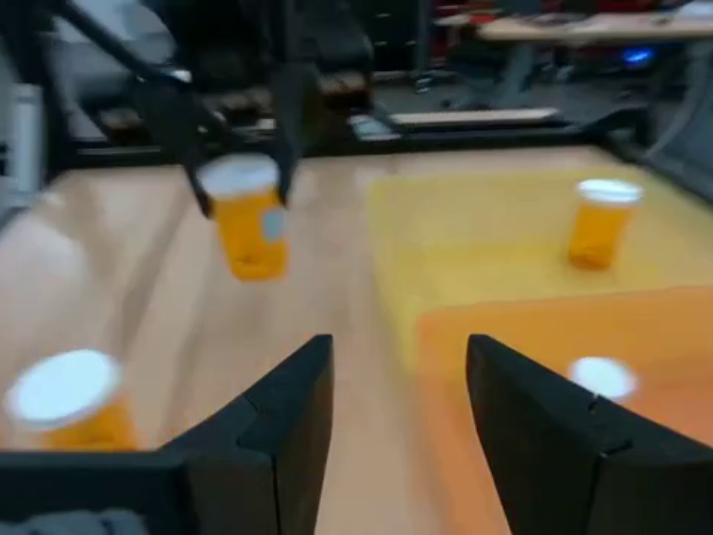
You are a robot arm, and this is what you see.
Q1. Should a person facing the camera turn right to look at the white cap at x=64, y=387?
A1. Yes

Q2. Want the yellow tray at x=471, y=229 closer to the image centre? Push it from which side, left or right?
A2. Right

